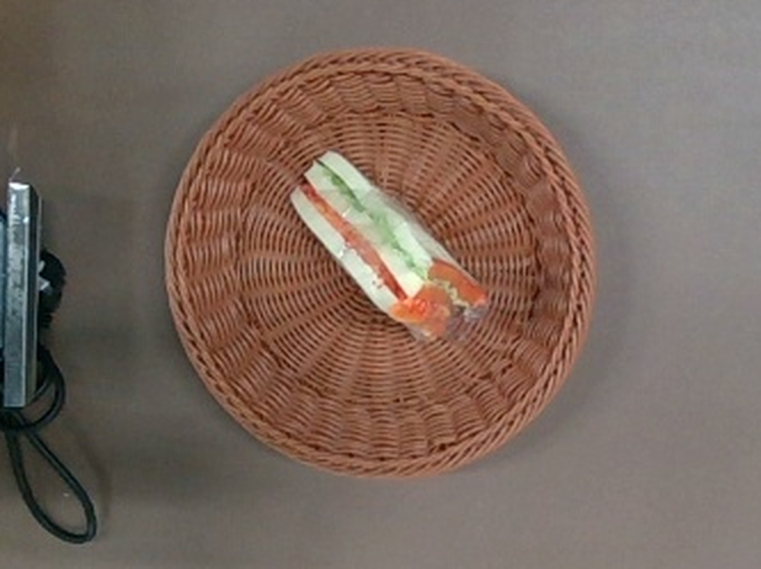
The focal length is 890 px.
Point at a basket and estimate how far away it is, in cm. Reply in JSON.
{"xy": [316, 371], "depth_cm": 66.0}
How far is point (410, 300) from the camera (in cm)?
53.0
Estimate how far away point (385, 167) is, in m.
0.629
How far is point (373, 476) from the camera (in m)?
0.631
